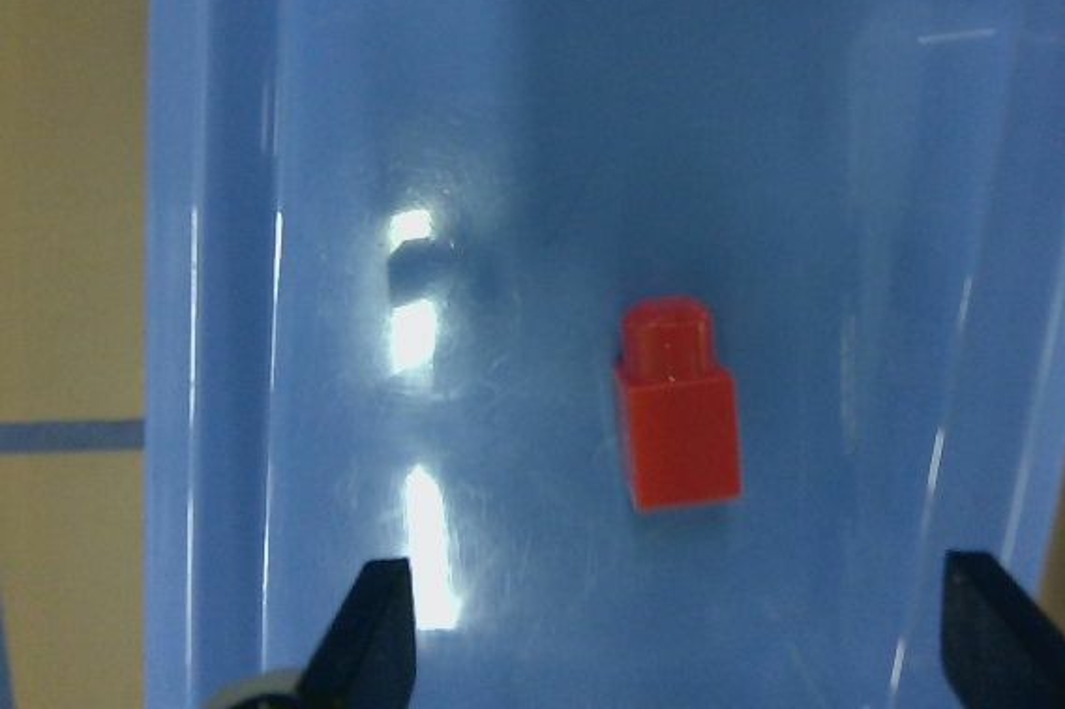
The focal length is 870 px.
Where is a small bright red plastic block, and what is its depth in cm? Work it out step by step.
Pixel: (679, 430)
Edge pixels: (667, 299), (691, 506)
Size in pixels = √((691 - 667)² + (506 - 299)²) = 208 px
Actual size ≈ 6.3 cm
Depth = focal length × actual size / size in pixels = 870 × 6.3 / 208 = 26.4 cm
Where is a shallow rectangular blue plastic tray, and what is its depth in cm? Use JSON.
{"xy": [469, 89], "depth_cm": 26.9}
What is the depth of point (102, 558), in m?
0.279
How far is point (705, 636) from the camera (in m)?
0.311
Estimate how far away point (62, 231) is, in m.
0.262
